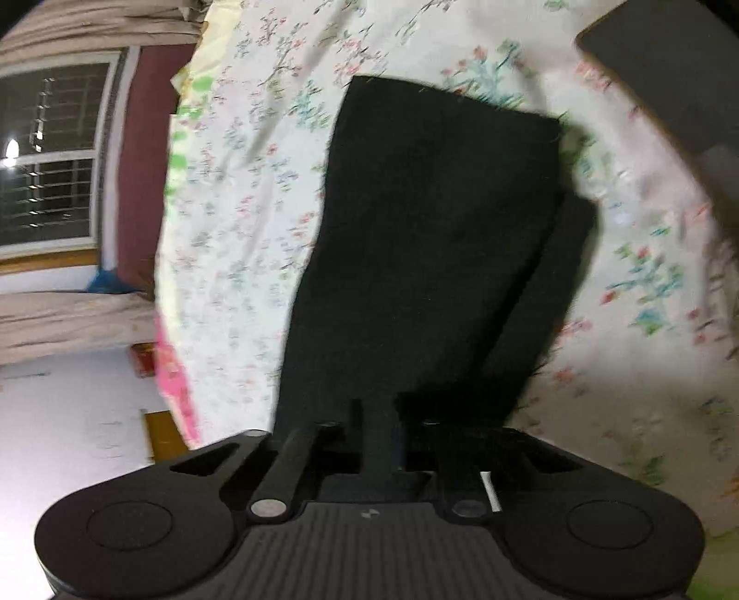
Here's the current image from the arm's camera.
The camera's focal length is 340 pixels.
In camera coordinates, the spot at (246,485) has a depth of 6 centimeters.
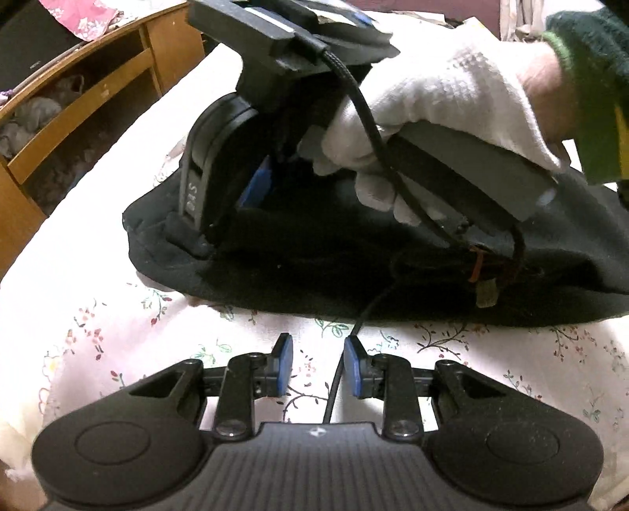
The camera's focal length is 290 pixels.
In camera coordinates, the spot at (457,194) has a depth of 10 centimeters.
